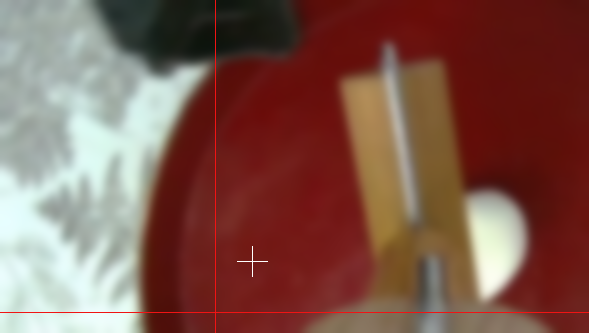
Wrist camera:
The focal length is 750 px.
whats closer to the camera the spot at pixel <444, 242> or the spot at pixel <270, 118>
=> spot at pixel <444, 242>
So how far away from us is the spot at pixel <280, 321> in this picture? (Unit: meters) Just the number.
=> 0.366
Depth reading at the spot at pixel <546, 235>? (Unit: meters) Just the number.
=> 0.334
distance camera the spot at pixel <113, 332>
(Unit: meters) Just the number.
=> 0.393
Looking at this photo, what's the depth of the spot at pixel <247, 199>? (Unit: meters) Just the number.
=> 0.375
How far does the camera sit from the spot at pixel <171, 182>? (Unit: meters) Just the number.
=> 0.372
